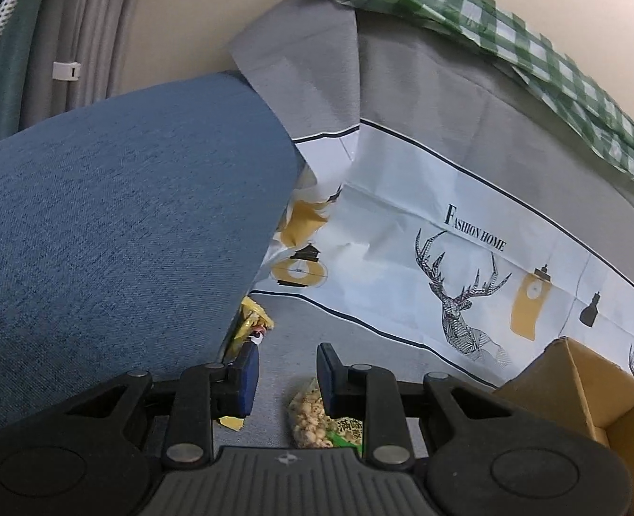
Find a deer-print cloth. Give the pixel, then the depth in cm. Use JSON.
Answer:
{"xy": [442, 234], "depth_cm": 48.7}

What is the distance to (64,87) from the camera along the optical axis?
0.402m

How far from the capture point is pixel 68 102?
49.1 centimetres

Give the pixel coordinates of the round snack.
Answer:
(324,423)

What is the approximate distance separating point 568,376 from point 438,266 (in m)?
0.274

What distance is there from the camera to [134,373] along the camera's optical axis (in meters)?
0.089

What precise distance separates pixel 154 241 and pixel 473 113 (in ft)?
1.502

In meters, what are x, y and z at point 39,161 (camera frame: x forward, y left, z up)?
(0.120, 0.126, 0.046)

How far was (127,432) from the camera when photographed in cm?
6.2

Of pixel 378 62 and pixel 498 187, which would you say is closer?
pixel 378 62

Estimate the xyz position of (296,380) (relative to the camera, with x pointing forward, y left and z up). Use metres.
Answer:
(0.294, 0.017, -0.107)

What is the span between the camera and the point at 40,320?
8.4 centimetres

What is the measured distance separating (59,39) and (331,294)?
22.34 inches

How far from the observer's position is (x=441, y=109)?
0.431m

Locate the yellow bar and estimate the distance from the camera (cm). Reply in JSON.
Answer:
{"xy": [253, 324], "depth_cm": 29.8}

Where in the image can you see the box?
[584,399]

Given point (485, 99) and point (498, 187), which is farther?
point (498, 187)

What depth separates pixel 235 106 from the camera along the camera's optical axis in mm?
305

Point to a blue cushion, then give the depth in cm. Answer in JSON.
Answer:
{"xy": [88, 234], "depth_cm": 11.6}

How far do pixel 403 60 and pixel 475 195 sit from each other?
0.217m

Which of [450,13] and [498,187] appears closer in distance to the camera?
[450,13]

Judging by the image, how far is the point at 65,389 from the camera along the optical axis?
0.082 meters
